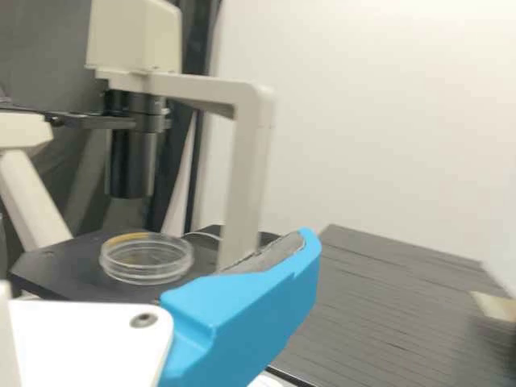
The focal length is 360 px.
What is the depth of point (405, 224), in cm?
90.0
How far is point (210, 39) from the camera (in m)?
1.03
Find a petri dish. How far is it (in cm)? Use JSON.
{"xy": [139, 258], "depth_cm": 40.0}
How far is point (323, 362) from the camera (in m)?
0.33
